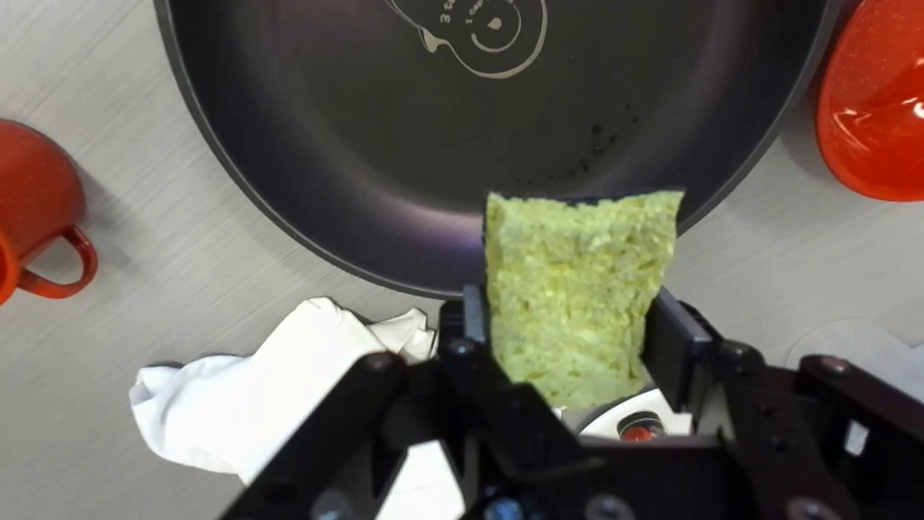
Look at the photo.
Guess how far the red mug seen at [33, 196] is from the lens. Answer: Depth: 29.0cm.
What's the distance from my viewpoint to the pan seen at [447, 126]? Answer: 32.5cm, roughly.
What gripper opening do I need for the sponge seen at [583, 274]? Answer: I'd put it at 4.6cm.
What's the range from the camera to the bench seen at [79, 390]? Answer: 43.8cm or so.
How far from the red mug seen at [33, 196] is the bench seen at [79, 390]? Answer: roughly 22.1cm
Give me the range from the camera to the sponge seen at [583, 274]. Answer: Estimated at 14.4cm.
